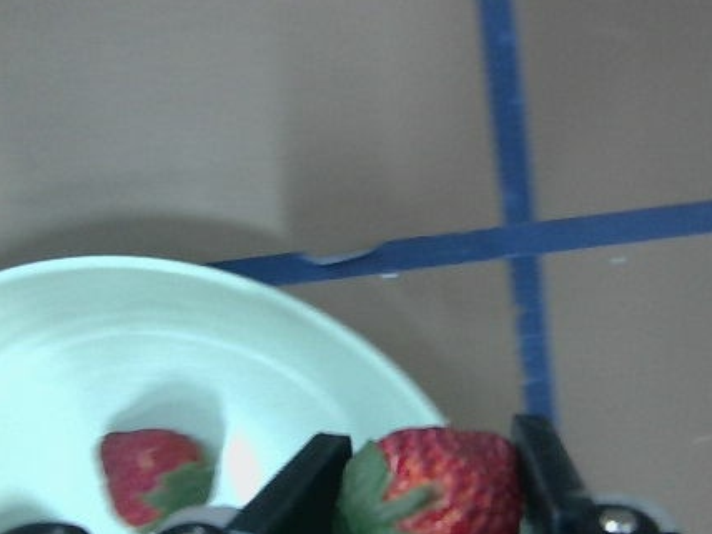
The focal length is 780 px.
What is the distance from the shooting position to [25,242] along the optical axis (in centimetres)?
22.7

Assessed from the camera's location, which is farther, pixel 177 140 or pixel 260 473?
pixel 260 473

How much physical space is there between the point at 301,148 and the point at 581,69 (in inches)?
3.17

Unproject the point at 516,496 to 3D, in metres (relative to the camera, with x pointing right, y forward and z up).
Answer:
(0.027, 0.133, -0.039)

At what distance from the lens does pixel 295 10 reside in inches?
8.25

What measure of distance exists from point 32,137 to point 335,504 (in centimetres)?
14.4

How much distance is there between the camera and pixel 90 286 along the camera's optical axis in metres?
0.213

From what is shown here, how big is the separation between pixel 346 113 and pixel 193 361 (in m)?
0.085

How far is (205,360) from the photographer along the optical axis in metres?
0.230

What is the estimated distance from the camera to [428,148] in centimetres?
22.0

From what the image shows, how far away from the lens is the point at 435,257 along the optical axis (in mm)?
229

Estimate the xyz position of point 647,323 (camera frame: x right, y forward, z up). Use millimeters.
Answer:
(89, 236, -17)

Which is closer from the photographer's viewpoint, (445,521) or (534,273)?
(445,521)

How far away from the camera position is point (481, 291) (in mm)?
232

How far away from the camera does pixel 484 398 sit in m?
0.242

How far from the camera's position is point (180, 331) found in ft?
0.739

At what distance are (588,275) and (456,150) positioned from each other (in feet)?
0.180

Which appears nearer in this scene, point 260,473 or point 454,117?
point 454,117

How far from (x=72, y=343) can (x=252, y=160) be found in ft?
0.246

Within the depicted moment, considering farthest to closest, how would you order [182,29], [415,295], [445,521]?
[415,295]
[182,29]
[445,521]

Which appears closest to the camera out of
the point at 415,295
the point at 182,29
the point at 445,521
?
the point at 445,521

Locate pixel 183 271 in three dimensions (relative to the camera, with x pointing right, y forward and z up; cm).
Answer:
(-4.5, 20.4, -0.1)
